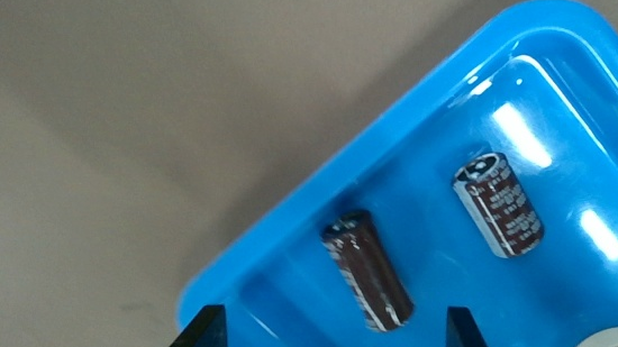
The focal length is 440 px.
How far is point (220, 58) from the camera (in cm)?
22.2
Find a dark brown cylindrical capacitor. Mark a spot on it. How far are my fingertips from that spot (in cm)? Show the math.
Where the fingertips would meet: pixel (335, 335), depth ≈ 16.4 cm
Dark brown cylindrical capacitor: pixel (351, 238), depth ≈ 21.5 cm
Ahead = object depth − fingertip depth = 21.5 − 16.4 = 5.1 cm
Right of the fingertips ≈ 0.4 cm
Down from the fingertips ≈ -2.9 cm
Distance = √(ahead² + right² + down²) = √(5.1² + 0.4² + (-2.9)²) = 5.9 cm
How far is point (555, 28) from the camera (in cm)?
18.0
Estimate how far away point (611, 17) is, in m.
0.211
